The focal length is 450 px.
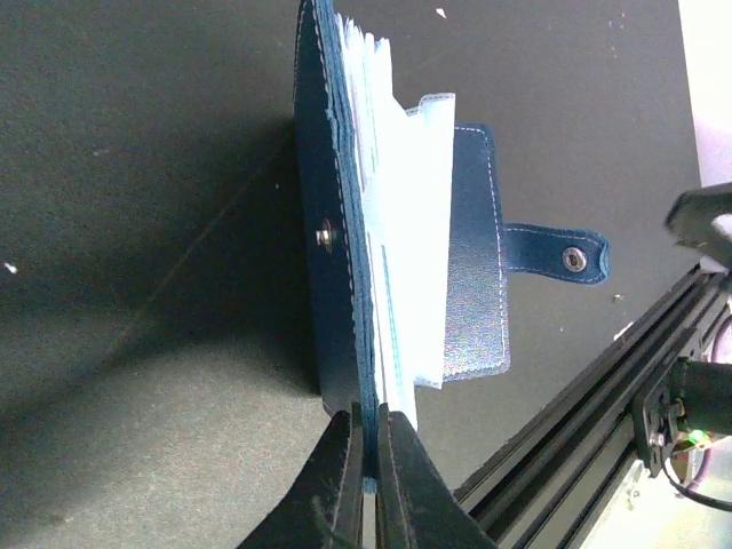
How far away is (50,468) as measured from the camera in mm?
108

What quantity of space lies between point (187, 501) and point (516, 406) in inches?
7.12

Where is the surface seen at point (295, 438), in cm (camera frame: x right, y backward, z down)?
(-2.4, -15.4, 5.5)

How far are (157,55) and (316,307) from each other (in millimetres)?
88

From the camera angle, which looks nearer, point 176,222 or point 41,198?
point 41,198

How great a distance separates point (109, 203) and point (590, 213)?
31.5 centimetres

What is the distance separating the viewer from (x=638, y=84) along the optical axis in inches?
16.55

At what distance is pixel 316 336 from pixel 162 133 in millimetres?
79

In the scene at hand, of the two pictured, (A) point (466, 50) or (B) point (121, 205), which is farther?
(A) point (466, 50)

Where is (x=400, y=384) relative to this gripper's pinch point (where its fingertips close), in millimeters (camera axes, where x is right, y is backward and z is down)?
(7, -4, -9)

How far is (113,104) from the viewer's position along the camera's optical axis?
0.12 m

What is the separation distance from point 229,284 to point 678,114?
0.58m

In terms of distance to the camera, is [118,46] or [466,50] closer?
[118,46]

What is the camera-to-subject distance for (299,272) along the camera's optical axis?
0.517ft

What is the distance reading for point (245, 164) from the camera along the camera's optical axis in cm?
14.6

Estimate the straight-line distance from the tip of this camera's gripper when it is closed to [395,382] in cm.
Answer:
1.2

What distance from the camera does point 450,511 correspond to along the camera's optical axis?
0.181 feet

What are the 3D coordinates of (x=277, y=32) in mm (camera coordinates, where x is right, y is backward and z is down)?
(-32, -157, -86)

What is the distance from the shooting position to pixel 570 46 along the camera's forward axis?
320 millimetres

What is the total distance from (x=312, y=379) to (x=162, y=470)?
0.06 metres

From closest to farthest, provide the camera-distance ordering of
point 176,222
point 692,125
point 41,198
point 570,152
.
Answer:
1. point 41,198
2. point 176,222
3. point 570,152
4. point 692,125

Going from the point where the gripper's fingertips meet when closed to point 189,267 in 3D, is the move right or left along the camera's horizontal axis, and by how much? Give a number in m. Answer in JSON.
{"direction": "left", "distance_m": 0.053}

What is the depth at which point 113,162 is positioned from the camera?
120 millimetres

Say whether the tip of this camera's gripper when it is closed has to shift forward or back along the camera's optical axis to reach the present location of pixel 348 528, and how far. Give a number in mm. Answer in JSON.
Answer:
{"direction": "back", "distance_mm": 43}

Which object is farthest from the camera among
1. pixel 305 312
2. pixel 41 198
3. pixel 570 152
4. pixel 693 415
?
pixel 693 415

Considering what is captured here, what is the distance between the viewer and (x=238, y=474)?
5.47 inches

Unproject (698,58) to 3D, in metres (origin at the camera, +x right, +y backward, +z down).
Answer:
(0.434, -0.582, -0.287)
